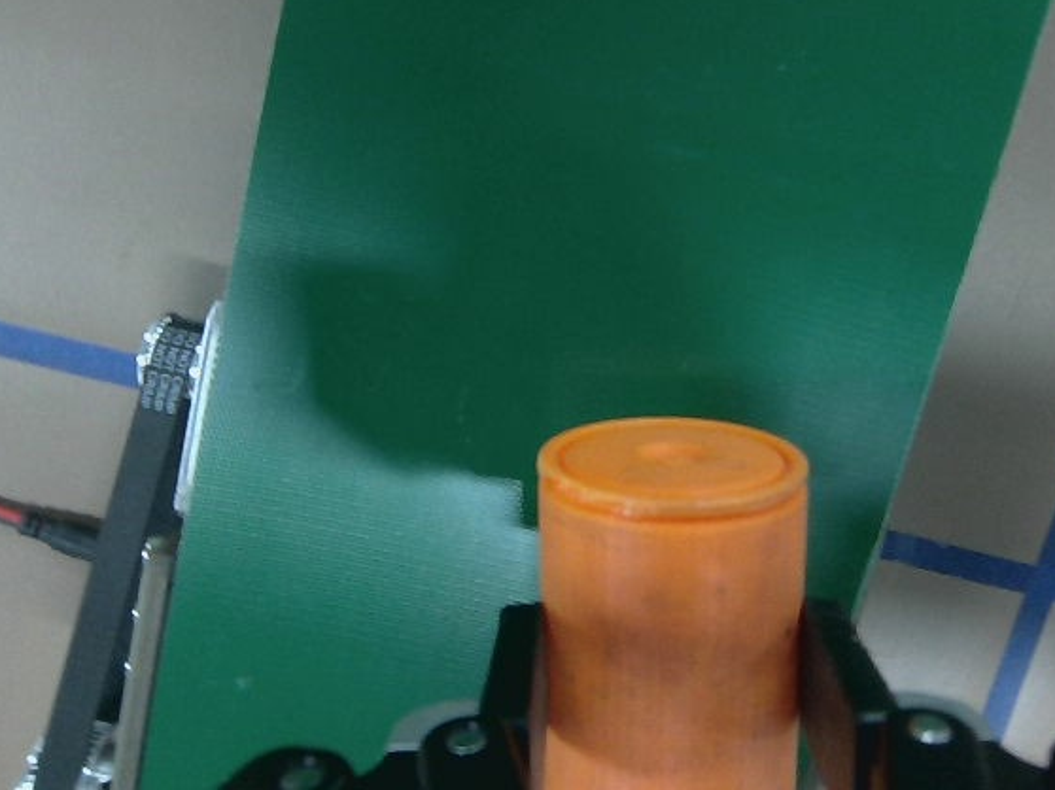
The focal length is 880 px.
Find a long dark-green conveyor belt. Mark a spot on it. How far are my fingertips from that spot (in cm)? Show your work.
Where the fingertips would meet: at (668, 654), depth: about 16.0 cm
Long dark-green conveyor belt: at (619, 148), depth: about 17.8 cm
Forward = object depth - fingertip depth = 17.8 - 16.0 = 1.8 cm
Right of the fingertips: about -0.9 cm
Down from the fingertips: about -9.6 cm
Straight-line distance = sqrt(forward^2 + right^2 + down^2) = sqrt(1.8^2 + (-0.9)^2 + (-9.6)^2) = 9.8 cm
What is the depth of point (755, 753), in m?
0.108
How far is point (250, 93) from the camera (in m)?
0.243
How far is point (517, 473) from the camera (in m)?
0.189
